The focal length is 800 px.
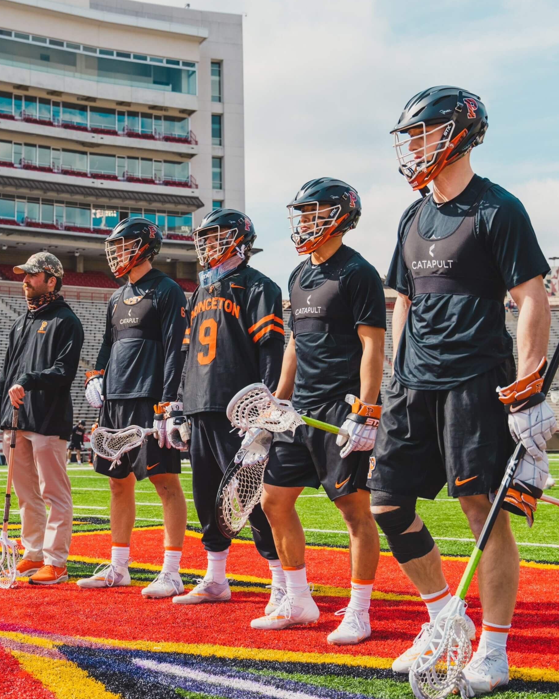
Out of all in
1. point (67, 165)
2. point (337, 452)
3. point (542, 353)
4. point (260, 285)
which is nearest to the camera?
point (542, 353)

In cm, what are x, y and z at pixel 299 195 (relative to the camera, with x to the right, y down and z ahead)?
(12, -88, 455)

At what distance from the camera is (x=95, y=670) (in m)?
3.36

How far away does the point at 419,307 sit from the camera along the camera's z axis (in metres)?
3.53

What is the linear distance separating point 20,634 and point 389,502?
6.61 feet

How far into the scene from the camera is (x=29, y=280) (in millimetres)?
6396

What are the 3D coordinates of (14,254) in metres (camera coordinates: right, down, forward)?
(-16.55, -5.95, 49.83)

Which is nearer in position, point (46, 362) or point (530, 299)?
point (530, 299)

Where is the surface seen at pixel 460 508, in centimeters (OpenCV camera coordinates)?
(254, 224, 1123)

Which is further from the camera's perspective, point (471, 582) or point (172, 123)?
point (172, 123)

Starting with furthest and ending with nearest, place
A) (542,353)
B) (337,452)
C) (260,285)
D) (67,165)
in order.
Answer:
(67,165) > (260,285) > (337,452) > (542,353)

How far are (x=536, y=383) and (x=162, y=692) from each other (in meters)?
1.87

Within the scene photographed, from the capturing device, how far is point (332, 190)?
452 cm

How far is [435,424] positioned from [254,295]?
2036 millimetres

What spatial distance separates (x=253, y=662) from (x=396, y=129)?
2.46m

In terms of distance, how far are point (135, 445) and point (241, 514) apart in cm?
126

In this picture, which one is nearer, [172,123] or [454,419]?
[454,419]

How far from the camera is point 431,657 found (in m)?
2.89

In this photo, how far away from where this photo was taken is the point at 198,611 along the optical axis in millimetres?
4718

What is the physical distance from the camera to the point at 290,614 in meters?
4.31

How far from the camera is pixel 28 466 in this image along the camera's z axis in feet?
20.4

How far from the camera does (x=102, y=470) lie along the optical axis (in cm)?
576

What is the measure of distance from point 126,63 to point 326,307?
2044 inches
